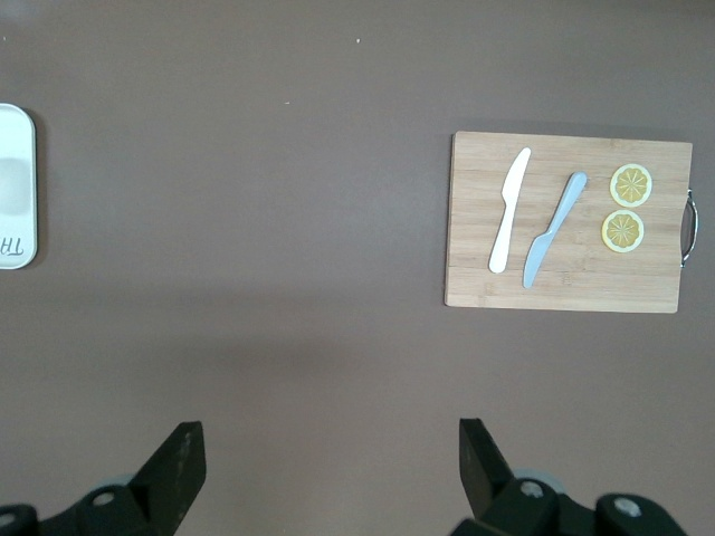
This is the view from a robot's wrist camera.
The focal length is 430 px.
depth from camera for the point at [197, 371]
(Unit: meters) 0.607
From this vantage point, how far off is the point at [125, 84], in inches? 22.7
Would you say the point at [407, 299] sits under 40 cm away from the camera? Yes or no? no
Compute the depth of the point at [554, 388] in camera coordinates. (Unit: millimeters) 618
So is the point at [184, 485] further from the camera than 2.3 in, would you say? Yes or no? yes
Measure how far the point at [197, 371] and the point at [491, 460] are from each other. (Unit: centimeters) 56.4
